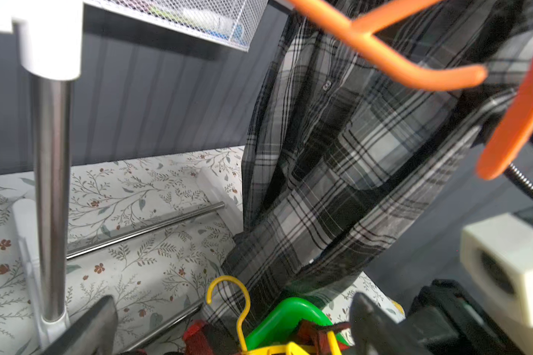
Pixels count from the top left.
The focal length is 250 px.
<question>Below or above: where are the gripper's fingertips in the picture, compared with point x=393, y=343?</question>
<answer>The gripper's fingertips appear above point x=393, y=343 in the picture.</answer>
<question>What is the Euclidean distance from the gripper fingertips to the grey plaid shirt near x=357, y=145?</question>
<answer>It measures 233 mm.</answer>
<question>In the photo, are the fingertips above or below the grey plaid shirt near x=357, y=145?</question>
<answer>The fingertips appear below the grey plaid shirt near x=357, y=145 in the photo.</answer>
